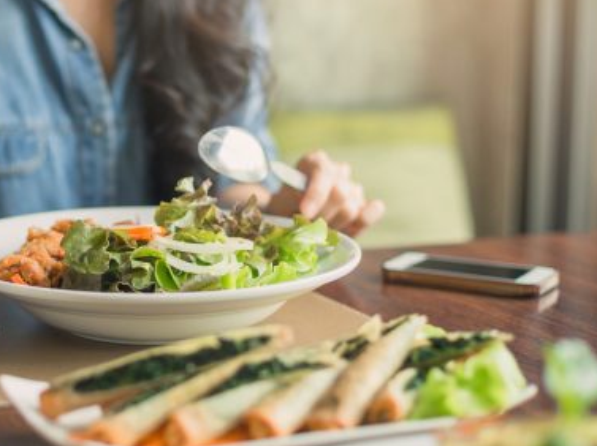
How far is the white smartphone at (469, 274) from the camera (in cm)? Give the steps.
Edges: (382, 264), (558, 285)
Real size parallel to the image plane: about 20.0 cm
Apparent size = sqrt((558 - 382)^2 + (285 - 264)^2) = 177 px
Focal length: about 1250 px
Distance = focal length * real size / apparent size = 1250 * 20.0 / 177 = 141.2 cm
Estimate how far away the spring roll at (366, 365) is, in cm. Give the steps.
Edges: (416, 314), (325, 430)
Real size parallel to the image plane: about 10.4 cm
Apparent size = sqrt((416 - 325)^2 + (430 - 314)^2) = 147 px
Distance = focal length * real size / apparent size = 1250 * 10.4 / 147 = 88.4 cm
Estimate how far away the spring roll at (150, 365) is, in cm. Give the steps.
Edges: (40, 408), (287, 327)
Real size parallel to the image plane: about 18.2 cm
Apparent size = sqrt((287 - 40)^2 + (408 - 327)^2) = 260 px
Distance = focal length * real size / apparent size = 1250 * 18.2 / 260 = 87.5 cm
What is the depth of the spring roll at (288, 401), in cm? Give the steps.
Edges: (244, 425), (345, 364)
Real size parallel to the image plane: about 8.0 cm
Apparent size = sqrt((345 - 244)^2 + (425 - 364)^2) = 118 px
Distance = focal length * real size / apparent size = 1250 * 8.0 / 118 = 84.7 cm
